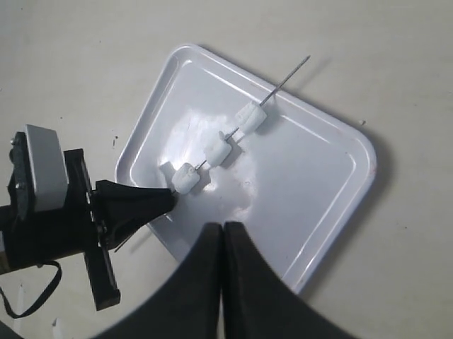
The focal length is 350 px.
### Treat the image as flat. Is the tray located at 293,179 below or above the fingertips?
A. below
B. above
B

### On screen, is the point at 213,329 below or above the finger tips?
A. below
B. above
A

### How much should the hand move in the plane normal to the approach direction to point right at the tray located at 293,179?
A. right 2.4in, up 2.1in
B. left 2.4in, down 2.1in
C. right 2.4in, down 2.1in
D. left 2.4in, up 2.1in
C

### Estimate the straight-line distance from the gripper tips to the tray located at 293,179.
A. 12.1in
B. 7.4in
B

